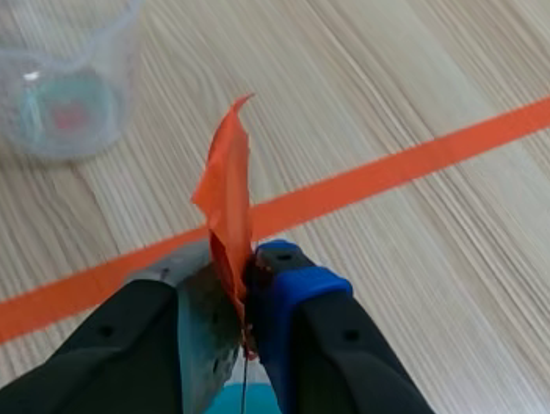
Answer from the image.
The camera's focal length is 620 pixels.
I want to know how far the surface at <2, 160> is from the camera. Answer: around 32.8cm
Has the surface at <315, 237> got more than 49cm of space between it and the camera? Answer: no
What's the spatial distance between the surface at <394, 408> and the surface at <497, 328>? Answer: around 26.5cm
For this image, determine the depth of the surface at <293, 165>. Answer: around 35.1cm
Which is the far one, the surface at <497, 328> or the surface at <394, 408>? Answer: the surface at <497, 328>
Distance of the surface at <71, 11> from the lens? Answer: around 35.1cm
